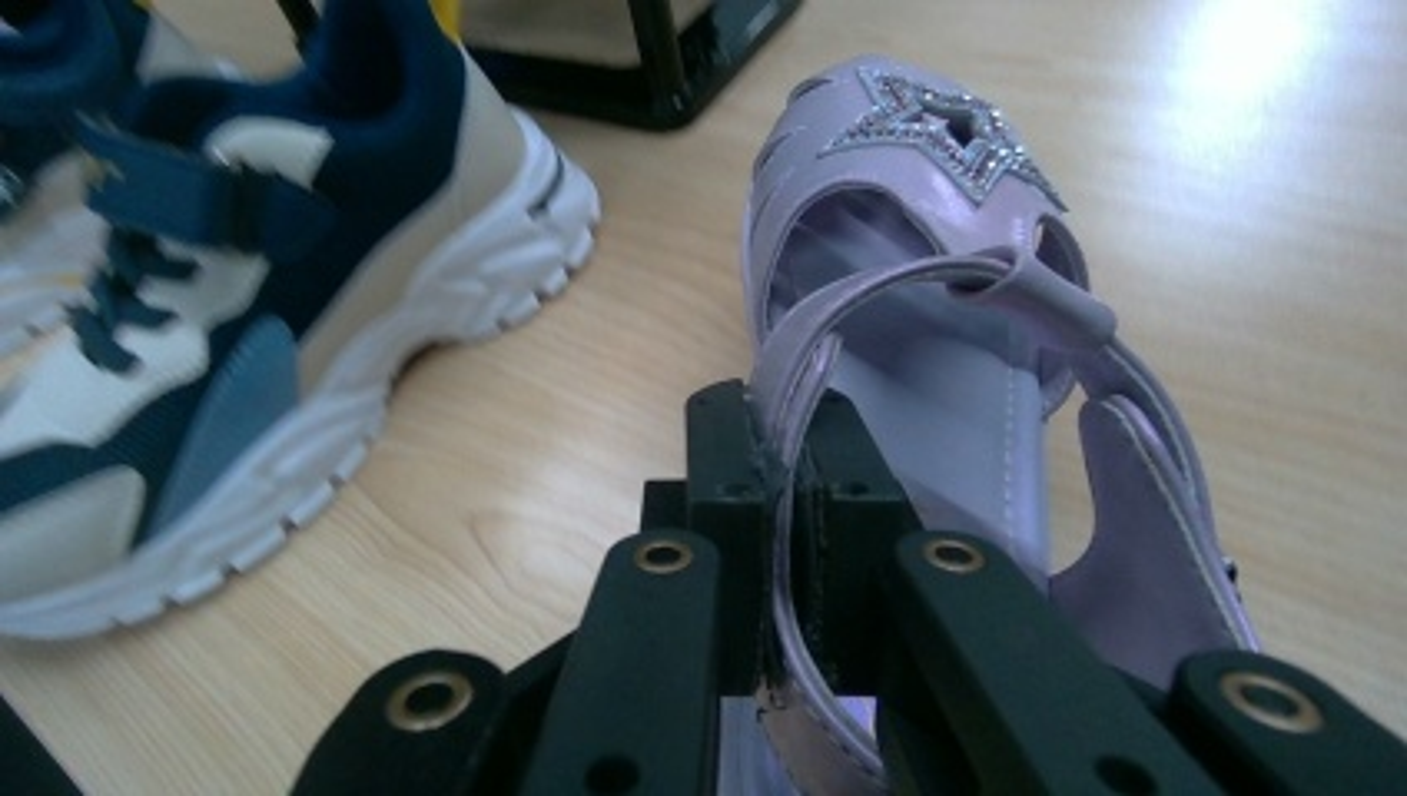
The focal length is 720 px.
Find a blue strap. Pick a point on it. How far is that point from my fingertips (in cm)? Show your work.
Where the fingertips would meet: at (758, 438), depth ≈ 11.2 cm
Blue strap: at (194, 200), depth ≈ 16.7 cm
Ahead = object depth − fingertip depth = 16.7 − 11.2 = 5.5 cm
Right of the fingertips ≈ -12.7 cm
Down from the fingertips ≈ -5.2 cm
Straight-line distance = √(ahead² + right² + down²) = √(5.5² + (-12.7)² + (-5.2)²) = 14.8 cm
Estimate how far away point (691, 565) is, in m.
0.070
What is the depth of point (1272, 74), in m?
0.275
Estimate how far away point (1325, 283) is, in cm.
21.3
